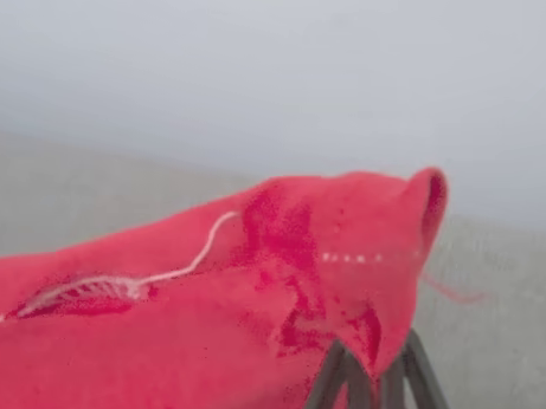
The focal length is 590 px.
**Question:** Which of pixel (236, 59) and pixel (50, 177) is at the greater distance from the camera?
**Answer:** Pixel (236, 59)

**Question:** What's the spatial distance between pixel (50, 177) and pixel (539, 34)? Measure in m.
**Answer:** 0.295 metres

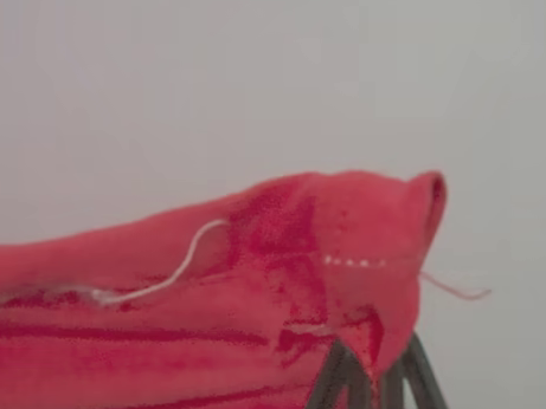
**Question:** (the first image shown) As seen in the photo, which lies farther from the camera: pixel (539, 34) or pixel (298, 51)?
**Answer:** Pixel (298, 51)

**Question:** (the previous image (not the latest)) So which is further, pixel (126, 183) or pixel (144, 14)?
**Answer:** Pixel (144, 14)

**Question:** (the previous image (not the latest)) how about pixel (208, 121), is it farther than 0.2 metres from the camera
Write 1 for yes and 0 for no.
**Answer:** 1

